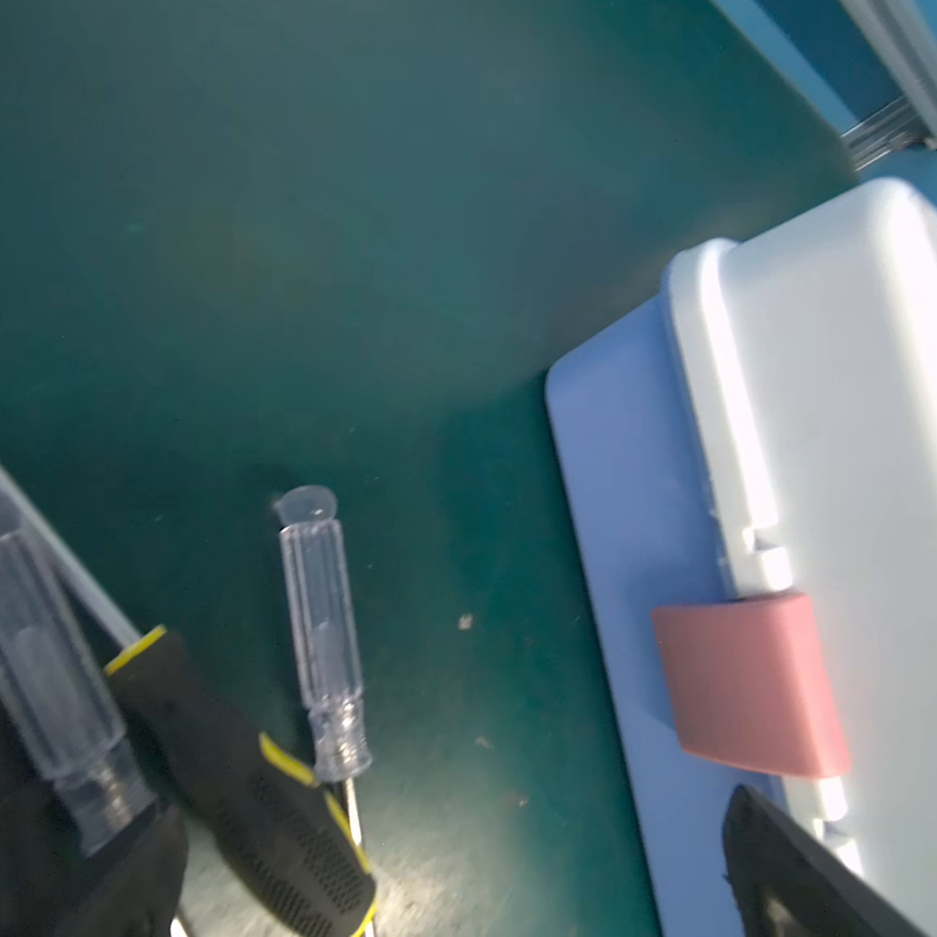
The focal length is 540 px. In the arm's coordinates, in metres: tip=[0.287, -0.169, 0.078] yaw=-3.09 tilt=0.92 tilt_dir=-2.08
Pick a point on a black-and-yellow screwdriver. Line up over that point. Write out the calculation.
Black-and-yellow screwdriver: at (236, 750)
Spot straight below the gripper: (310, 750)
Gap right in the picture ≈ -0.023 m
Gap up in the picture ≈ 0.004 m
Picture right, in the arm's axes = (cos(yaw), sin(yaw)) = (cos(-3.09), sin(-3.09)) = (-0.999, -0.052)
Picture up, in the arm's axes = (-sin(yaw), cos(yaw)) = (0.052, -0.999)
Move = gap right × picture right + gap up × picture up = -0.023 × (-0.999, -0.052) + 0.004 × (0.052, -0.999) = (0.023, -0.003) m
Target = tip + move = (0.287, -0.169) + (0.023, -0.003) = (0.310, -0.172) m
Length of the move = √(0.023² + (-0.003)²) = 0.023 m
Lined up to begin with (within 0.02 m)? 0.023 ≥ 0.02, so no
